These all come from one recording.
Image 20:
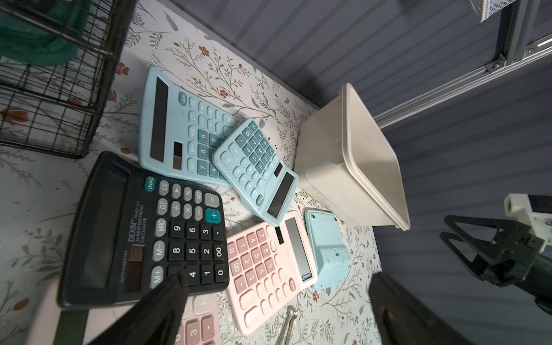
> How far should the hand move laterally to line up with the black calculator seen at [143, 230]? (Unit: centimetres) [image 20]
12.6 centimetres left or so.
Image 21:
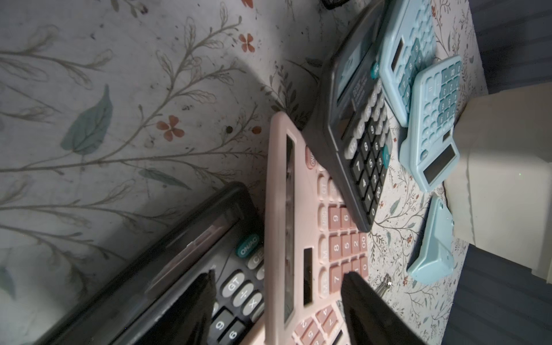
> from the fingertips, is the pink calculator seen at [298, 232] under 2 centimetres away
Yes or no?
no
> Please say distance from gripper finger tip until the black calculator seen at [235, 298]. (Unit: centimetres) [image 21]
5.5 centimetres from the fingertips.
